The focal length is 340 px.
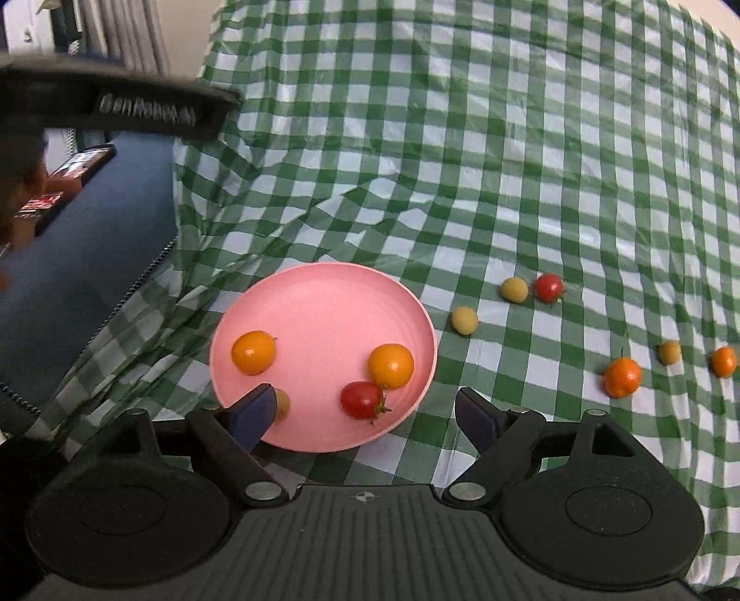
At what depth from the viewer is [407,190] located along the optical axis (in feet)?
1.544

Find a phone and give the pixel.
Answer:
(85, 160)

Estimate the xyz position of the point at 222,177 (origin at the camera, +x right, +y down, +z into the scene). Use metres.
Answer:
(-0.204, -0.186, 0.433)

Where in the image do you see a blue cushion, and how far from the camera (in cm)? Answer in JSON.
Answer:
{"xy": [88, 241], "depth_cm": 26.1}

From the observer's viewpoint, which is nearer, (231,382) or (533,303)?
(231,382)

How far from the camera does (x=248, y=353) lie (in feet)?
0.913

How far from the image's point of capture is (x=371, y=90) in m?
0.458

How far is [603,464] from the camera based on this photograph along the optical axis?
0.056 meters

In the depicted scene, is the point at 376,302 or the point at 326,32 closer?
the point at 376,302

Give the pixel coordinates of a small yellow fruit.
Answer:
[282,403]

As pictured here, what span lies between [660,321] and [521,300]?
0.664 feet

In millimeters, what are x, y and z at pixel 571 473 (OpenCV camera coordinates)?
(42, 34, 56)

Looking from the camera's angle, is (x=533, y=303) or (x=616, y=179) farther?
(x=616, y=179)

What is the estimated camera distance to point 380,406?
25.6cm

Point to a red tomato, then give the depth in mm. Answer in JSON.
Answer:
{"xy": [361, 400], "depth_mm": 256}

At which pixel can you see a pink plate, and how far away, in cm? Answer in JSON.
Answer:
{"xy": [324, 296], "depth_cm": 34.6}

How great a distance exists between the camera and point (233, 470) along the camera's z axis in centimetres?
6.3

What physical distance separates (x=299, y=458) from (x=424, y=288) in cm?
21.4

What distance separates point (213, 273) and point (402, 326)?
0.228 m

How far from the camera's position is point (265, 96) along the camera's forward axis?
452mm

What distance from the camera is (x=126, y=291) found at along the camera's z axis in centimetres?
32.1

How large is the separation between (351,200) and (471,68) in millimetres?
283
